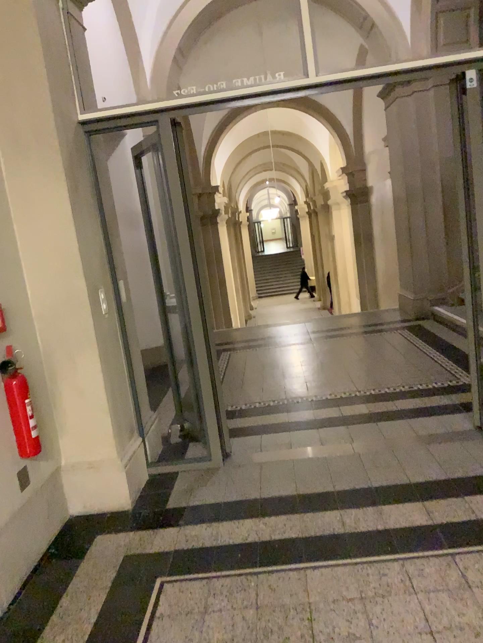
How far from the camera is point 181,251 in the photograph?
318 centimetres

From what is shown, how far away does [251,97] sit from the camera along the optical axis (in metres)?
3.01

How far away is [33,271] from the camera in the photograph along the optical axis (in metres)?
2.81

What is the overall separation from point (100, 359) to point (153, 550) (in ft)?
3.33

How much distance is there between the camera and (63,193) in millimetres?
2752

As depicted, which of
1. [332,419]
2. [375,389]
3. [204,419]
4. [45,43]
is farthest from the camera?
[375,389]

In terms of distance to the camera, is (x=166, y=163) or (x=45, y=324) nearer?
(x=45, y=324)

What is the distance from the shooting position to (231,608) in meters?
2.08

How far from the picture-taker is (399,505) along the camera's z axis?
8.66 ft

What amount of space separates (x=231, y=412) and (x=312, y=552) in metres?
2.07

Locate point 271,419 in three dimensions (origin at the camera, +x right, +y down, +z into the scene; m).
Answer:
(0.24, 0.81, 4.09)

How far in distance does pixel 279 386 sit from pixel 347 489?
6.85 ft

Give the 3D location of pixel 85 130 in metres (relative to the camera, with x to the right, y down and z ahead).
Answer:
(-0.87, -1.03, 3.00)

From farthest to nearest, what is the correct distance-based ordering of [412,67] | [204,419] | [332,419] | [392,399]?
[392,399] > [332,419] > [204,419] > [412,67]

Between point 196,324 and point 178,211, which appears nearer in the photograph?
point 178,211

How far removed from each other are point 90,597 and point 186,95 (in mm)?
2578

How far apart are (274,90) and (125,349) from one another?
1.74 metres

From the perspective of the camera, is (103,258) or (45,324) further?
(103,258)

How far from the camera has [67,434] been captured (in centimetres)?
295

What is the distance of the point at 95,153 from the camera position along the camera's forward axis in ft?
10.3

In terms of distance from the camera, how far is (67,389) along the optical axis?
2926 millimetres

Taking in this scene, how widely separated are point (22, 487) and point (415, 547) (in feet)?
5.88

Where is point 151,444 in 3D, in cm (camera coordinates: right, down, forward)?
(-58, 85, 347)
